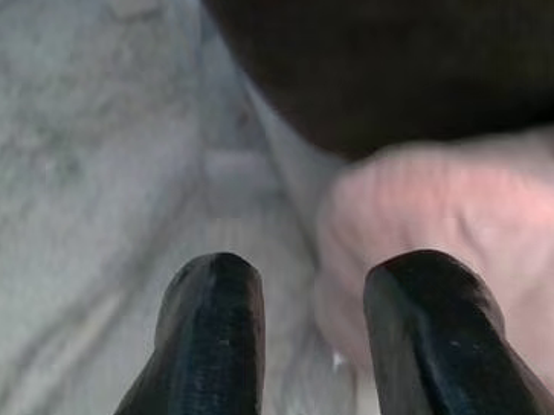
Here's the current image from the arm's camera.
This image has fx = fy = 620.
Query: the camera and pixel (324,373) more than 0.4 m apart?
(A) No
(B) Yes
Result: (B) Yes
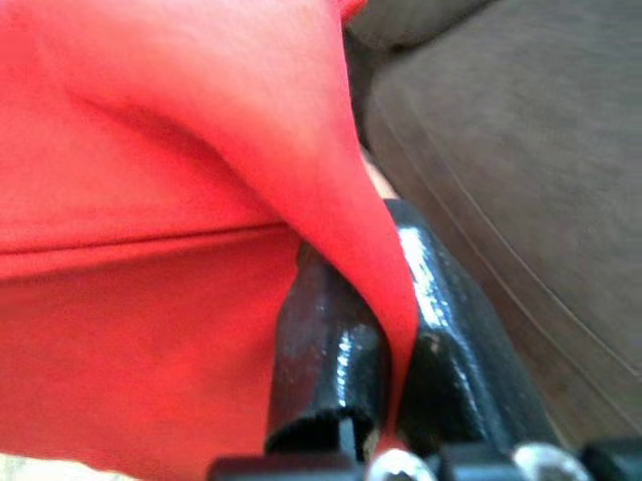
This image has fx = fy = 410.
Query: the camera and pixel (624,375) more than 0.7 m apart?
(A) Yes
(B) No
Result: (B) No
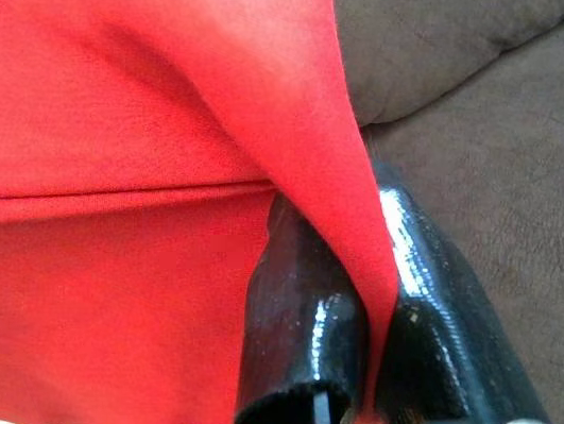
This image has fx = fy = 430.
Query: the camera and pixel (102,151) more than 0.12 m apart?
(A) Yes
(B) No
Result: (B) No
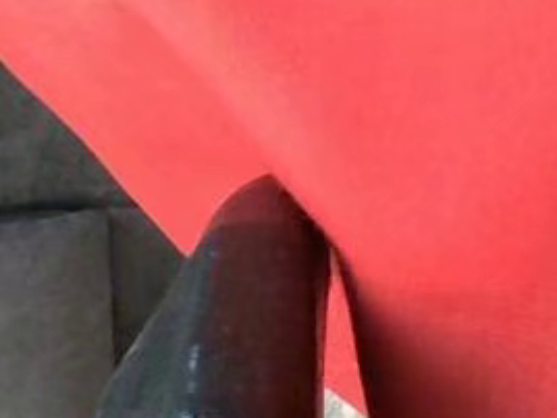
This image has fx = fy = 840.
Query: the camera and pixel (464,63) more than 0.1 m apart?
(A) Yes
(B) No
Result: (B) No
